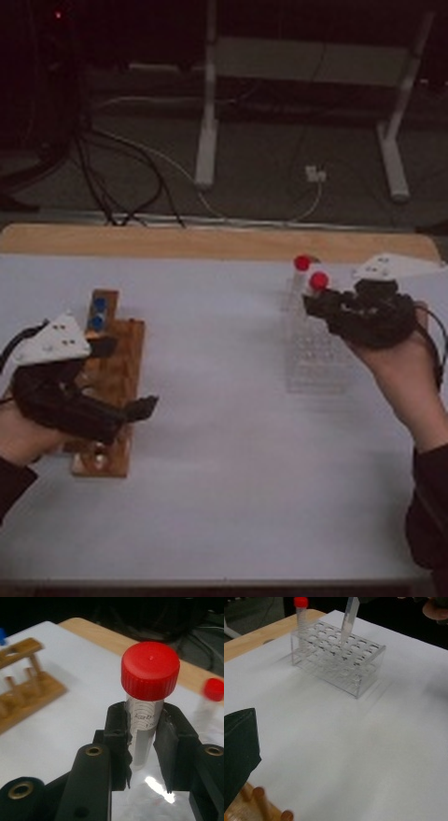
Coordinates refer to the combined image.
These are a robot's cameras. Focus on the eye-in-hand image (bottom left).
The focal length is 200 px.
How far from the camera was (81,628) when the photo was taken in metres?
0.575

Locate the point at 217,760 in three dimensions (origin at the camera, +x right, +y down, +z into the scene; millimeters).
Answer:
(34, 17, 64)

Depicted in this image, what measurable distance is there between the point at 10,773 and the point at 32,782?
244 mm

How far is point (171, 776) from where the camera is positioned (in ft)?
0.258

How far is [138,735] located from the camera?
94mm

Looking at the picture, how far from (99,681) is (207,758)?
33.2 centimetres

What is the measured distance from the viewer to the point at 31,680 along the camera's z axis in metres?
0.319

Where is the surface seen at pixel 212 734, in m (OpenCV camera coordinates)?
(0.104, 0.027, 0.204)

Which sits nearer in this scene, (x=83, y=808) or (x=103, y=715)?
(x=83, y=808)

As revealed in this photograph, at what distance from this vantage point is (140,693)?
5.8 centimetres

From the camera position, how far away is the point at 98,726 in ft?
1.027

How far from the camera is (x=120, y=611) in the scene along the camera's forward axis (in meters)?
1.498

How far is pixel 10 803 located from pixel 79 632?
0.556 m

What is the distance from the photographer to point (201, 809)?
0.067m

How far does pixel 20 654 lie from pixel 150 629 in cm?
139.4

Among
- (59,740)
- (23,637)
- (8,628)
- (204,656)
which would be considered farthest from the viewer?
(204,656)

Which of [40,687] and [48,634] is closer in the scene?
[40,687]
